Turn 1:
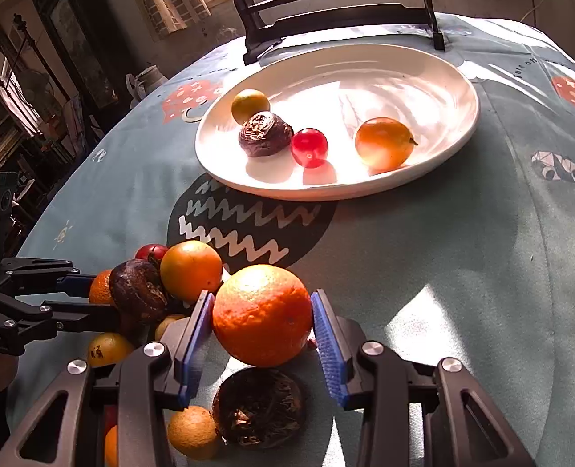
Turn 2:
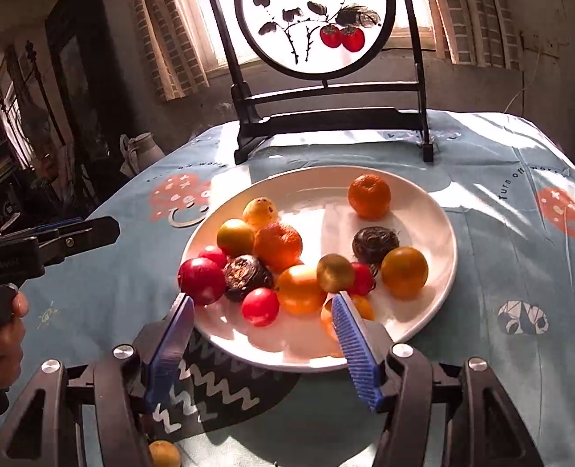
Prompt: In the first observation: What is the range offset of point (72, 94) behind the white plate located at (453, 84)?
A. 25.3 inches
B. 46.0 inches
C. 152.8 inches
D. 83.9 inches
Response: B

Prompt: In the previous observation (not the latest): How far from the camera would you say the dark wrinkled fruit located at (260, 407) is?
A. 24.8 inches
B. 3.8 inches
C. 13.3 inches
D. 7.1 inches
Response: B

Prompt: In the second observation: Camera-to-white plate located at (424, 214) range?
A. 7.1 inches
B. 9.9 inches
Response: B

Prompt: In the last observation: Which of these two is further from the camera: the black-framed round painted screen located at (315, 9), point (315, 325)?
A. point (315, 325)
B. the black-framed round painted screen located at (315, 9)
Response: B

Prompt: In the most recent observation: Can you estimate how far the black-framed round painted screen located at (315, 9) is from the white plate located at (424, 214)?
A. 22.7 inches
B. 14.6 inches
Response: B

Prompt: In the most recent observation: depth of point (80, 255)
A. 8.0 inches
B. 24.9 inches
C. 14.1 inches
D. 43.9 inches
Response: C

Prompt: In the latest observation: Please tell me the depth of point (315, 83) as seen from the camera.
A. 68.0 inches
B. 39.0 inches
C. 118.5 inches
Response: B

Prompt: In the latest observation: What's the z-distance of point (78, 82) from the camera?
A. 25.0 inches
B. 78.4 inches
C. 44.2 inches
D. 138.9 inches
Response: C

